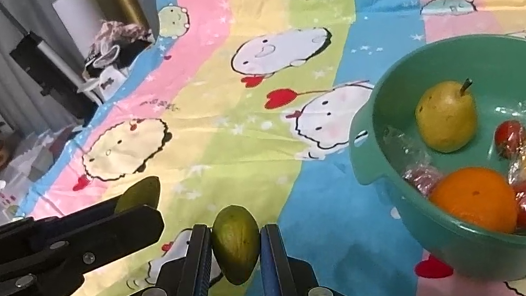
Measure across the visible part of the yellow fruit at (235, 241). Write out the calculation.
Actual size ≈ 3.1 cm
Edges: (235, 205), (235, 284)
Size in the image = 284 - 205 = 79 px
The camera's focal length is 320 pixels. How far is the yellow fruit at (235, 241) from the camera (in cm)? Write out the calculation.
Distance = focal length * actual size / size in the image = 320 * 3.1 / 79 = 12.6 cm
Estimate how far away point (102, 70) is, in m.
0.77
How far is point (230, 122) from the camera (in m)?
0.40
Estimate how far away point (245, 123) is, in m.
0.38
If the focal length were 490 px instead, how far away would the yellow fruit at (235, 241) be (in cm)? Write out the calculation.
Distance = focal length * actual size / size in the image = 490 * 3.1 / 79 = 19.2 cm
